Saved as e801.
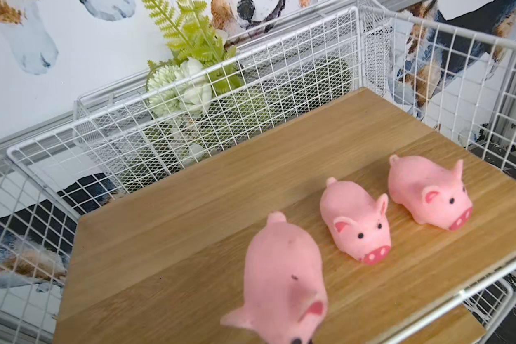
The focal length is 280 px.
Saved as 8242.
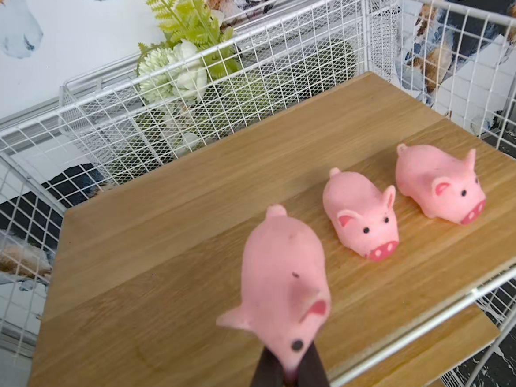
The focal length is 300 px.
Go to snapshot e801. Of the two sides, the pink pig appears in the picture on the right.
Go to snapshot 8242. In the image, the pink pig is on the right.
